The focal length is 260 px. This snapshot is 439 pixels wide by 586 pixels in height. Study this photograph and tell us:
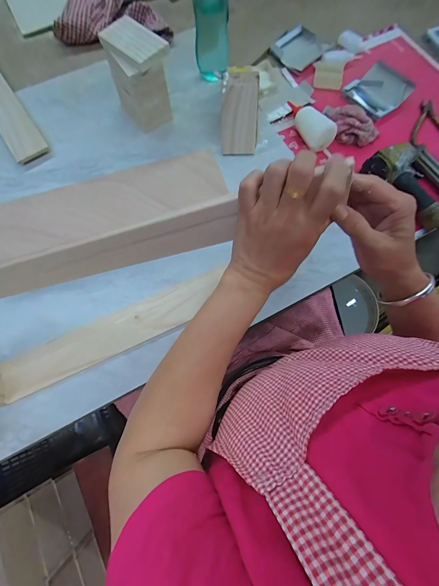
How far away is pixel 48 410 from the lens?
445 mm

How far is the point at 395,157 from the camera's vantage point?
0.532m

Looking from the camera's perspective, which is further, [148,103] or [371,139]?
[371,139]

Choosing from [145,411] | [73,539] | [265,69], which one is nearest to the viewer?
[145,411]

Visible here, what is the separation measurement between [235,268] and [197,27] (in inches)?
25.90

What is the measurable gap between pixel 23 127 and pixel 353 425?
852 mm

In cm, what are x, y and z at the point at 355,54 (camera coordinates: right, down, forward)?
(36.7, -64.2, 70.6)

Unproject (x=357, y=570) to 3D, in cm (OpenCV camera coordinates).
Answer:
(6.0, 12.1, 11.5)

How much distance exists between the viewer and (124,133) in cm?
62.3

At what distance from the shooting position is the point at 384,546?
118 millimetres

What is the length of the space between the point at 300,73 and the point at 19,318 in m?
0.909

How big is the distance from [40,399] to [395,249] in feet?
1.872

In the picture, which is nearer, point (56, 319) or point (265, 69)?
point (56, 319)

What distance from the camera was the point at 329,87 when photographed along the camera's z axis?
699 millimetres

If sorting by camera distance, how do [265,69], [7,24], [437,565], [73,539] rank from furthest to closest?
[7,24] → [265,69] → [73,539] → [437,565]

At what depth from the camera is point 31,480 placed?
871 millimetres

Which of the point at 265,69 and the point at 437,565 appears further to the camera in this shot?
the point at 265,69

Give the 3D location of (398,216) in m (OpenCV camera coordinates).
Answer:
(0.181, -0.077, 0.264)

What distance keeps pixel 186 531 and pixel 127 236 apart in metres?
0.270

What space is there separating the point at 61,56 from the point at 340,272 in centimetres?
93.8

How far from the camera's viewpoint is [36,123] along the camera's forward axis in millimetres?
620

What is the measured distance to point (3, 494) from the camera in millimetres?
802

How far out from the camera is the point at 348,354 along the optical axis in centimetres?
25.8
